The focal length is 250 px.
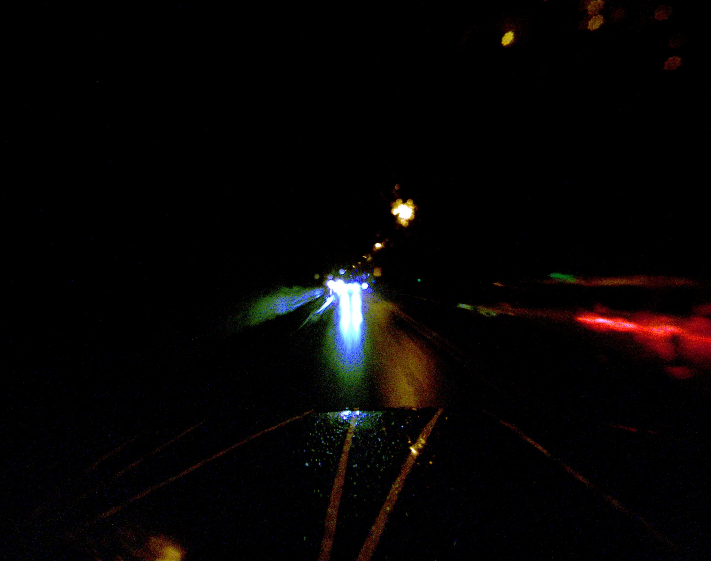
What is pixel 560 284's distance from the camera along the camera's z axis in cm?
871

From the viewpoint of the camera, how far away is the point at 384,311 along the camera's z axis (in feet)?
44.3

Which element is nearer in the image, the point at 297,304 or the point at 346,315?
the point at 346,315

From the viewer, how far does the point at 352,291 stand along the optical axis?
108ft

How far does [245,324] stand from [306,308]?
6.75 m

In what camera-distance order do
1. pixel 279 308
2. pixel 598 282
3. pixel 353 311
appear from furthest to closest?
pixel 353 311 → pixel 279 308 → pixel 598 282

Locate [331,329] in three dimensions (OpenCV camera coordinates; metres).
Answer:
(-0.88, 1.59, 8.67)

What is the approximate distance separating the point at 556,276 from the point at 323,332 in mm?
8510

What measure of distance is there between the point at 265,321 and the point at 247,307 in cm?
125

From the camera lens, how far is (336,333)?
796 cm

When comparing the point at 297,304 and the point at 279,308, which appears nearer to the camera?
the point at 279,308

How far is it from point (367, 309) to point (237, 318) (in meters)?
8.42

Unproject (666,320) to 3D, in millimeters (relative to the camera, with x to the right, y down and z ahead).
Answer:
(3027, 365, 2445)

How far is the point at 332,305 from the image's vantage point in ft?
55.9

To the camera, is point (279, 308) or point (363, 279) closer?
point (279, 308)

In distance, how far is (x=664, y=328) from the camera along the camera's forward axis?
7.86ft

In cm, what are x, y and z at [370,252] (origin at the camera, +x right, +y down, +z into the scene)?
(155, -344, 2810)

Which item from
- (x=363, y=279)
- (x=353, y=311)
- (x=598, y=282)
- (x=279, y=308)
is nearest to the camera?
(x=598, y=282)

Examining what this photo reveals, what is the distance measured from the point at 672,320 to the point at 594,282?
21.8 ft

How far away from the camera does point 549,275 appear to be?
9335 mm

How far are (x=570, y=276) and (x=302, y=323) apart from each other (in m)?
9.44

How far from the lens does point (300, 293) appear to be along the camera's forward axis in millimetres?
14568

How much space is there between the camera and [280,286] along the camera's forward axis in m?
10.7
